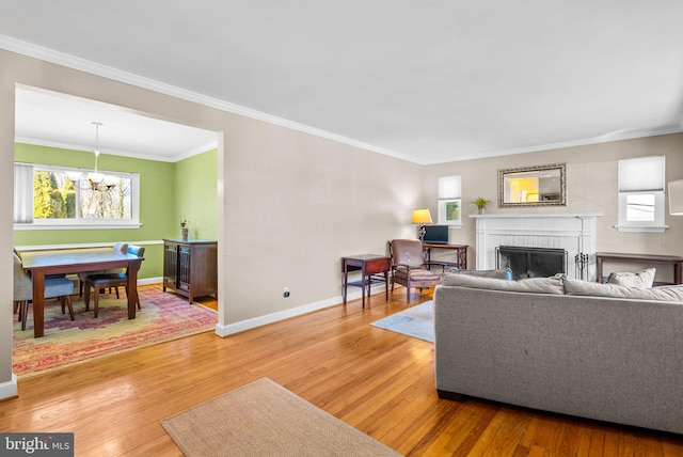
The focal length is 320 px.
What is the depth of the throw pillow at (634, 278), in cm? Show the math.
Endpoints: (607, 277), (655, 277)
True size: about 33.4 cm
Apparent size = 655 - 607 = 48 px
Distance = focal length * true size / apparent size = 320 * 33.4 / 48 = 222.7 cm
